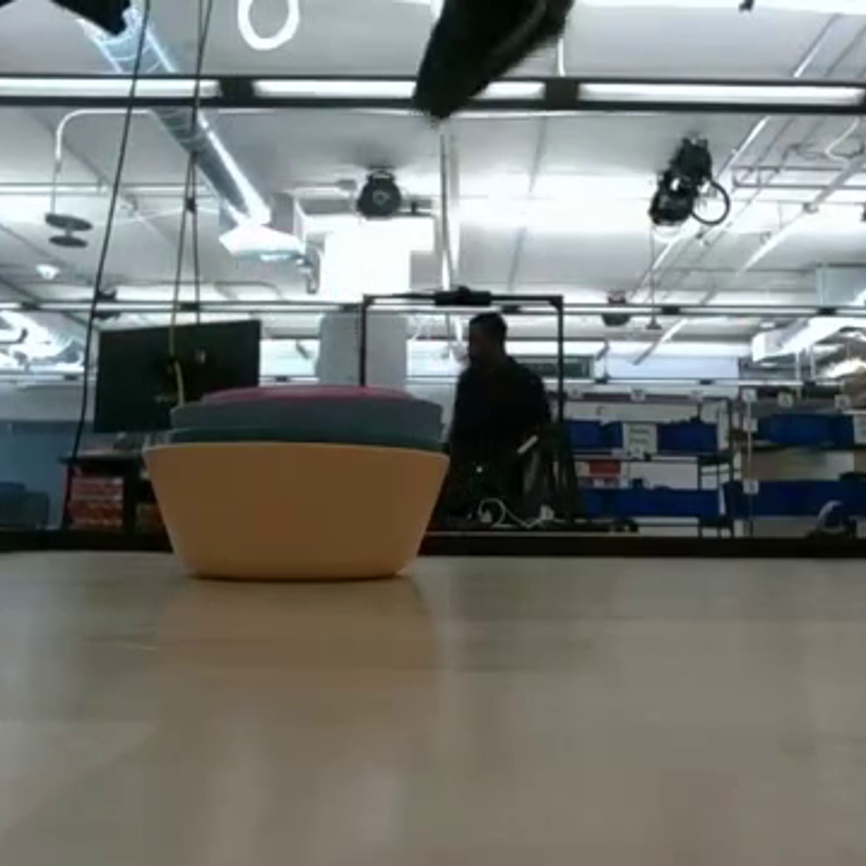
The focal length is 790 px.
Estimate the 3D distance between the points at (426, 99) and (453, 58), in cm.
2.3
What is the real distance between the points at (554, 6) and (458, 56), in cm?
10.7
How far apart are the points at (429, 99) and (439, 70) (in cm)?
1.4
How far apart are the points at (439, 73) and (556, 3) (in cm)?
10.7
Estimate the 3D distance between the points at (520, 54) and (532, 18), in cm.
5.6
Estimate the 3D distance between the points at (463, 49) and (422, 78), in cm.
2.5
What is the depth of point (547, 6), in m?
0.459
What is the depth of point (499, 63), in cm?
41.9
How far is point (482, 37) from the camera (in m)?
0.373
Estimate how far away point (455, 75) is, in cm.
38.4
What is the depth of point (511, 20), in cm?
36.5
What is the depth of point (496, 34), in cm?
37.0
